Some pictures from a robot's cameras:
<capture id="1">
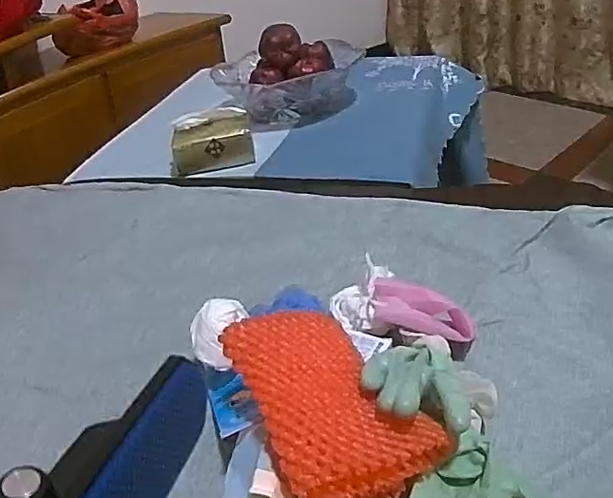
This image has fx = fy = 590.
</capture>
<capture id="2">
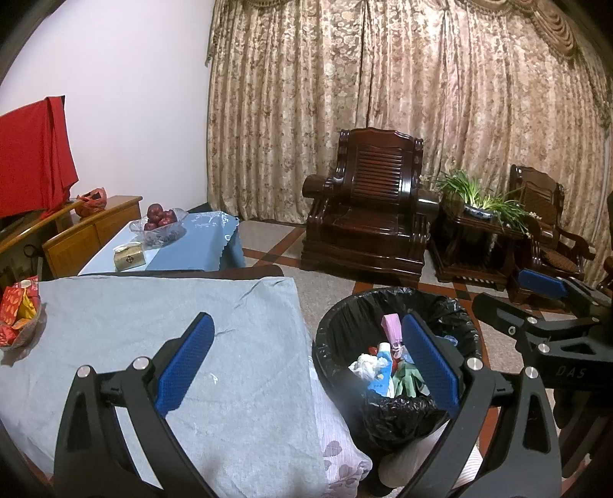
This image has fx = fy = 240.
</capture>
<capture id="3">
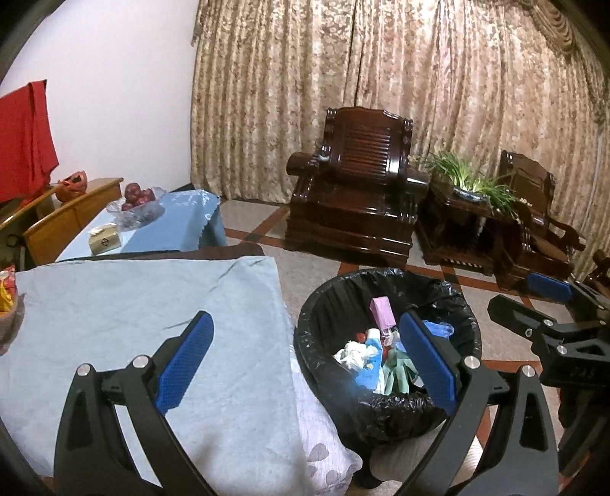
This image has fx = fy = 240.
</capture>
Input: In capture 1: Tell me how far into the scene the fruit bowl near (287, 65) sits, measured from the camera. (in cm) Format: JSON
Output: {"value_cm": 93.9}
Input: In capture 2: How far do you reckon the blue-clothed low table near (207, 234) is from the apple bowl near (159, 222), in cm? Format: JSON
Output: {"value_cm": 21.1}
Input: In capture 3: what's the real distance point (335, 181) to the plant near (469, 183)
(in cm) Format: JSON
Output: {"value_cm": 103.8}
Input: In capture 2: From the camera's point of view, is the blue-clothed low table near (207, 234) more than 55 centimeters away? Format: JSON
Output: {"value": true}
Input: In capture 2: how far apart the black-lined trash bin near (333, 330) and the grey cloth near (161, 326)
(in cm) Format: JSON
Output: {"value_cm": 38.2}
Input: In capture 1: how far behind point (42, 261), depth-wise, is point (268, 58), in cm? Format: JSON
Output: {"value_cm": 25.1}
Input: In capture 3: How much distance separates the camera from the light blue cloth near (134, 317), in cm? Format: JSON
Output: {"value_cm": 36.3}
